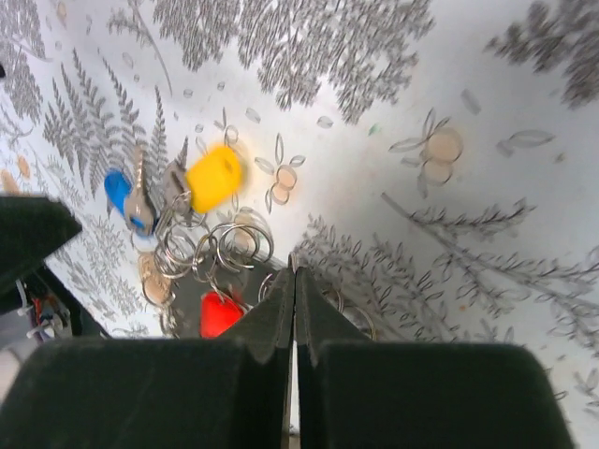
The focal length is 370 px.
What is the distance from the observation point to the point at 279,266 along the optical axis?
0.165m

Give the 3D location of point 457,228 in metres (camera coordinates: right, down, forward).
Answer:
(0.049, 0.000, 0.114)

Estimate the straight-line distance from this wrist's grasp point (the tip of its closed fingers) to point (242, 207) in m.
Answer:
0.041

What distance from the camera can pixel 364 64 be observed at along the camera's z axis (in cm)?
11.2

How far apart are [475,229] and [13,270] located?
0.123m

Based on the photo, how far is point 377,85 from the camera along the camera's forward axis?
11.2 centimetres

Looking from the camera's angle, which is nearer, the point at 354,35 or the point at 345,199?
the point at 354,35

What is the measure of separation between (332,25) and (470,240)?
7.9 cm

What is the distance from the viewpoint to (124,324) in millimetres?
290

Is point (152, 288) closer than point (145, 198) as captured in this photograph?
No

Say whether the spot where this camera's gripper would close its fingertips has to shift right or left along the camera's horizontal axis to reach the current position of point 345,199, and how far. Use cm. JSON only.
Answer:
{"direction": "right", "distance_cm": 1.8}

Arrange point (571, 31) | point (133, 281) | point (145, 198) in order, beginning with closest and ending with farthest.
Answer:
1. point (571, 31)
2. point (145, 198)
3. point (133, 281)

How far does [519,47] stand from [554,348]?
8.6cm

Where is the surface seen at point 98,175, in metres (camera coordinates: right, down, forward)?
(-0.128, -0.034, 0.233)

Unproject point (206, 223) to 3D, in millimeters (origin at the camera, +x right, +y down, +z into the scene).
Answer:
(-47, -3, 185)

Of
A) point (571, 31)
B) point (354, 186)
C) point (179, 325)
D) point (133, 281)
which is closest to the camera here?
point (571, 31)

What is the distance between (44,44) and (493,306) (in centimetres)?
27.1

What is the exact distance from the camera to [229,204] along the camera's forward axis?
17.0 cm

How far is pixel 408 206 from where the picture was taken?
0.120 m

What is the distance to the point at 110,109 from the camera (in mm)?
200

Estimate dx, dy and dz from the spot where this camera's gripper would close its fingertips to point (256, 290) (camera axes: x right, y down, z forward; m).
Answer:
(-0.019, 0.010, 0.027)

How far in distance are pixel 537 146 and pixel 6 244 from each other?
0.129 meters

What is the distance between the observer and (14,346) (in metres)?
0.605

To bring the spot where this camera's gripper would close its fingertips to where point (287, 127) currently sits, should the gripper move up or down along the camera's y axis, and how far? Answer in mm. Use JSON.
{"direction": "up", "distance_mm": 57}

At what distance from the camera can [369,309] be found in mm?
144

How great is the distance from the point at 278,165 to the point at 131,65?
0.097 metres
